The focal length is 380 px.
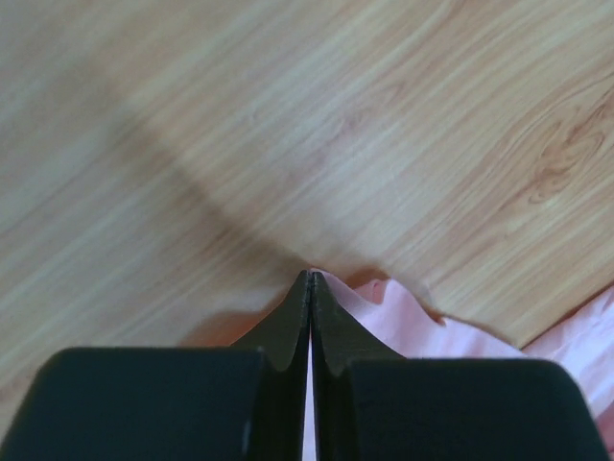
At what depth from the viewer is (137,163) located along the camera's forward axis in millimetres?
119

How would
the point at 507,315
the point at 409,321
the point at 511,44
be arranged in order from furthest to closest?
the point at 507,315 → the point at 409,321 → the point at 511,44

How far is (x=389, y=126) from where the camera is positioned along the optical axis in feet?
0.460

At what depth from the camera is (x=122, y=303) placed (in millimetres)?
134

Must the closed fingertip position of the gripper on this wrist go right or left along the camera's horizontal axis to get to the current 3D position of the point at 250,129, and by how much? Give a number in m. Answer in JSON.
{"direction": "left", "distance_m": 0.020}

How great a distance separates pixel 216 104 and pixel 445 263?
0.120 m

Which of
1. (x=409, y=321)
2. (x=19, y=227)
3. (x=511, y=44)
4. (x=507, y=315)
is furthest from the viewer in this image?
(x=507, y=315)

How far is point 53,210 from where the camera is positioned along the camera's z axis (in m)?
0.117

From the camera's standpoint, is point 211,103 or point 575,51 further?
point 575,51

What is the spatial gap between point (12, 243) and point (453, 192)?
0.162m

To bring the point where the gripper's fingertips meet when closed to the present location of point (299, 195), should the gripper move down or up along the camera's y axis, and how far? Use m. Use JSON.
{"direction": "up", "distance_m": 0.034}

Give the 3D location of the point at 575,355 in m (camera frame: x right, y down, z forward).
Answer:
(0.161, 0.076, 0.228)

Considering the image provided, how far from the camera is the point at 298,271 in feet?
0.496

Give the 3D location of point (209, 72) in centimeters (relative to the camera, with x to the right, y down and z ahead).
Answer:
(-3.2, -5.0, 11.6)

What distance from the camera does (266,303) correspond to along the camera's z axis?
152mm

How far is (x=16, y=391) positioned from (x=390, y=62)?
0.179 metres

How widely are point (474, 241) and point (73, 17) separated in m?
0.170

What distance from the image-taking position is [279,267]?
148 millimetres

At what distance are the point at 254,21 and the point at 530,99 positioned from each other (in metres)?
0.116

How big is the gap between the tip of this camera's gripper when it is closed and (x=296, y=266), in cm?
0.9

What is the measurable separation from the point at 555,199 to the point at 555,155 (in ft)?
0.074

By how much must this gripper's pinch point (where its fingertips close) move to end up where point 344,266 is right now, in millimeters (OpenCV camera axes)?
(14, -7, 8)

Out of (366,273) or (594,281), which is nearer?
(366,273)

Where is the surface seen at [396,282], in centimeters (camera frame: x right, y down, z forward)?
(3.7, 2.2, 16.7)

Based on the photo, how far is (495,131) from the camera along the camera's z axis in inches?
6.10

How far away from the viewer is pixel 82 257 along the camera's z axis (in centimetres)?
12.4

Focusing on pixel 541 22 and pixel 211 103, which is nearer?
pixel 211 103
